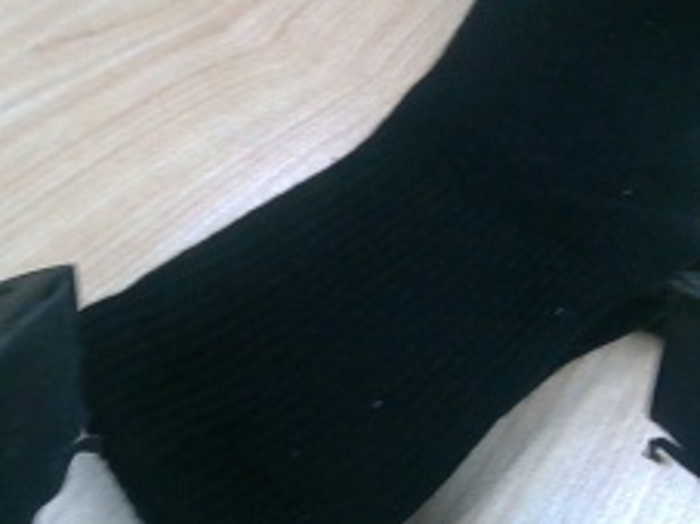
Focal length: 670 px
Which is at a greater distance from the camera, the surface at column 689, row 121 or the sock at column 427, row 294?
surface at column 689, row 121
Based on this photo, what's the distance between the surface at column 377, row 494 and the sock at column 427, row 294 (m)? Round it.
0.05
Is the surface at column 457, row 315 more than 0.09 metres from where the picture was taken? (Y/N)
Y
